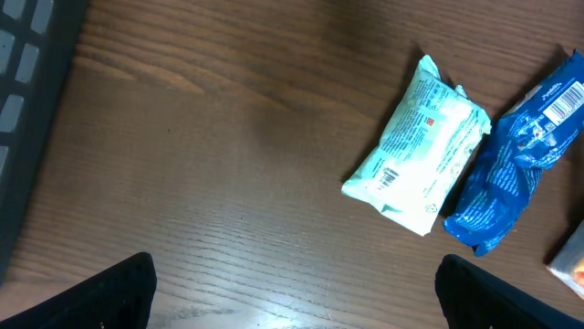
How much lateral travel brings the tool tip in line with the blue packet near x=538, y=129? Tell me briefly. 203 millimeters right to line up with the blue packet.
